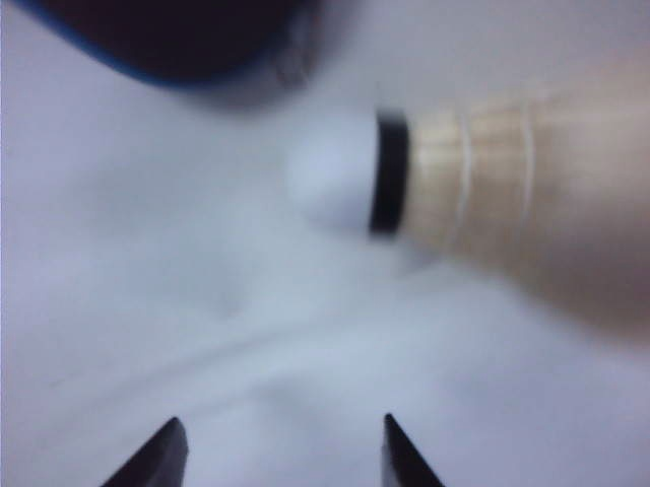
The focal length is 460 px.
fingers to the rounded white cork at pixel (332, 157) forward along the tool axis (cm): 4.6
wrist-cam TCP alignment to the rounded white cork at pixel (332, 157) (cm): 0.8 to the right / 4.0 up
